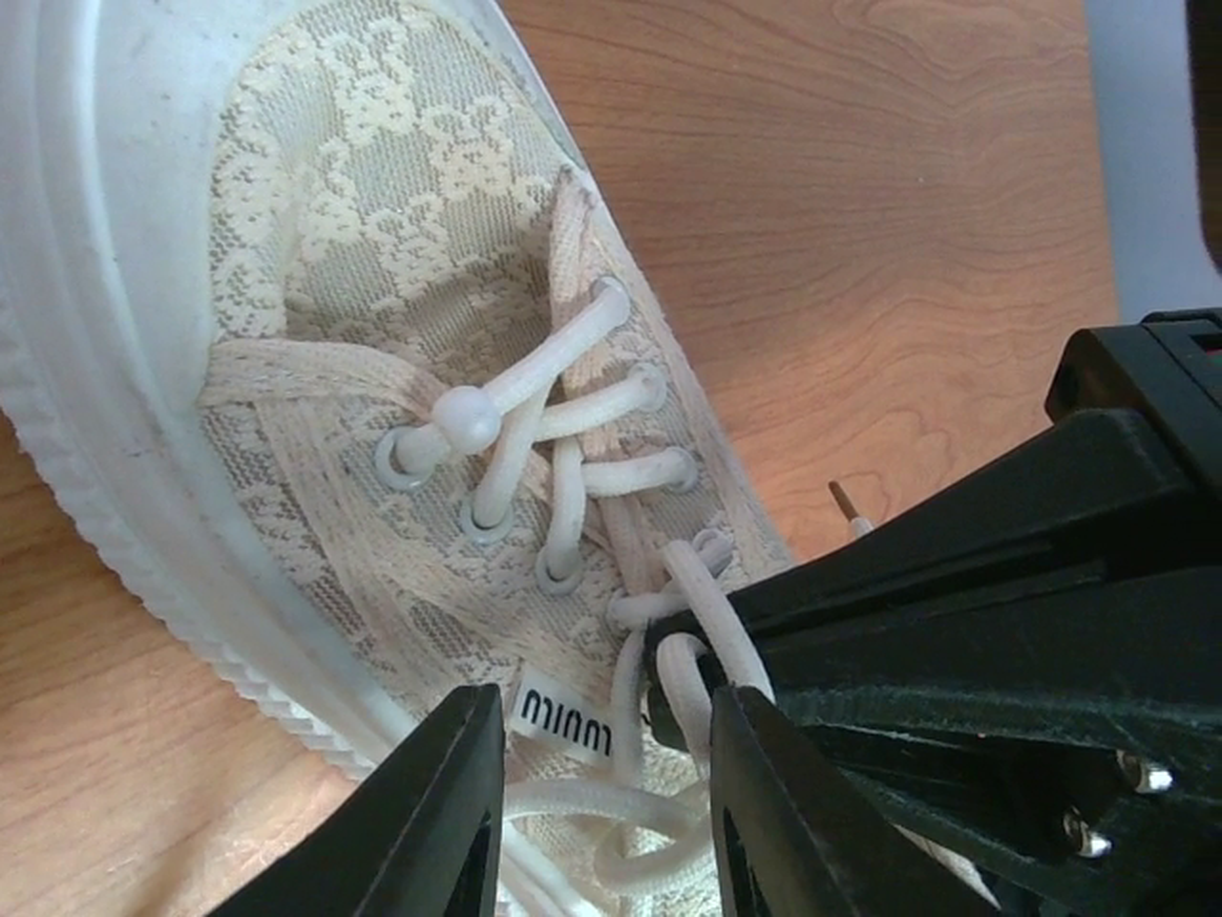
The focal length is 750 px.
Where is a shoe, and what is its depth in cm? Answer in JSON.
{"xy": [346, 373], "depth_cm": 9.8}
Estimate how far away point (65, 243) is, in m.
0.084
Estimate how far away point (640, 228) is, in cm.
20.4
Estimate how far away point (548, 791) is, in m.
0.106
